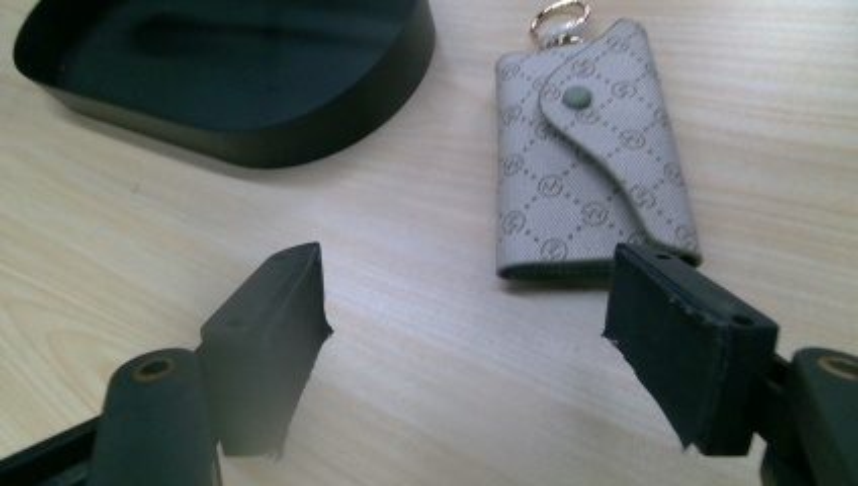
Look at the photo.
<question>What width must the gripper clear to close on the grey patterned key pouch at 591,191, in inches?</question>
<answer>Close to 2.3 inches.</answer>
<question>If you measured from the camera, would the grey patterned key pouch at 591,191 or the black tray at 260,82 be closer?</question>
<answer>Looks like the grey patterned key pouch.</answer>
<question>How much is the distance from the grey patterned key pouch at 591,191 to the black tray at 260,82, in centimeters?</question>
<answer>Roughly 19.7 centimeters in a straight line.</answer>
